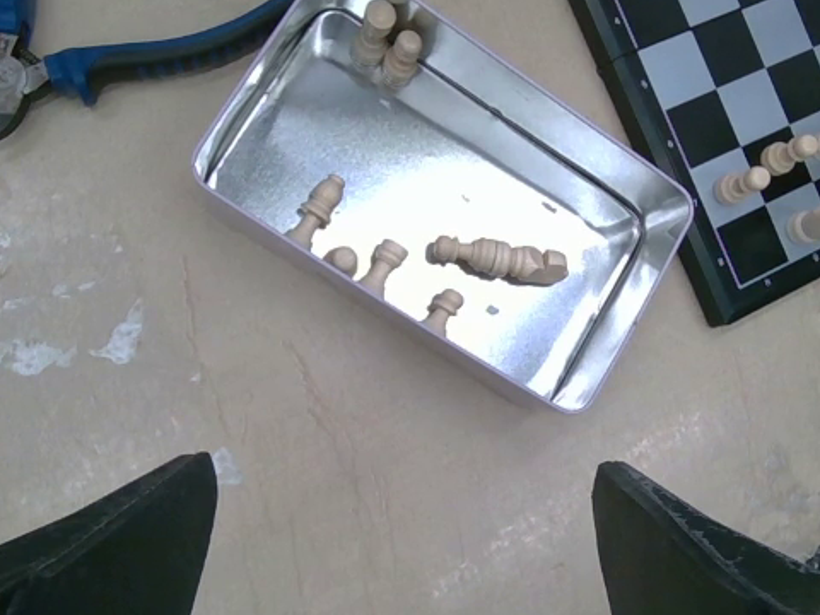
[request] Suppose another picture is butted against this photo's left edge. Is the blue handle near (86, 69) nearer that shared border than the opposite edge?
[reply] yes
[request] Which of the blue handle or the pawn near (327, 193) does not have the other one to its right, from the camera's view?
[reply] the pawn
